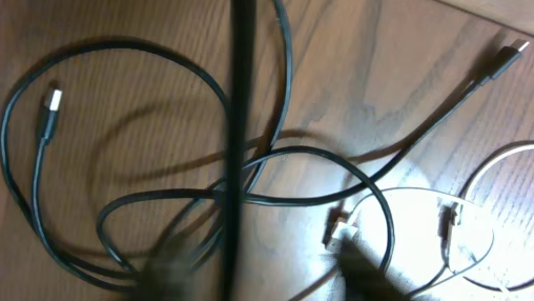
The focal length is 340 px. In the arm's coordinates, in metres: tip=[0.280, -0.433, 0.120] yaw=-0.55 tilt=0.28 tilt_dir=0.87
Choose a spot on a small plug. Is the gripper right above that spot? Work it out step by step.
Small plug: pixel (48, 113)
Going straight down, the gripper lands at: (246, 164)
Error right in the picture ≈ -0.121 m
Error up in the picture ≈ 0.033 m
Picture right, in the arm's axes = (cos(yaw), sin(yaw)) = (cos(-0.55), sin(-0.55)) = (0.853, -0.523)
Picture up, in the arm's axes = (-sin(yaw), cos(yaw)) = (0.523, 0.853)
Move = error right × picture right + error up × picture up = -0.121 × (0.853, -0.523) + 0.033 × (0.523, 0.853) = (-0.086, 0.091) m
Goal = tip + move = (0.280, -0.433) + (-0.086, 0.091) = (0.194, -0.342) m
Distance to move = √((-0.086)² + 0.091²) = 0.125 m
Lined up (within 0.02 m)? 0.125 ≥ 0.02, so no
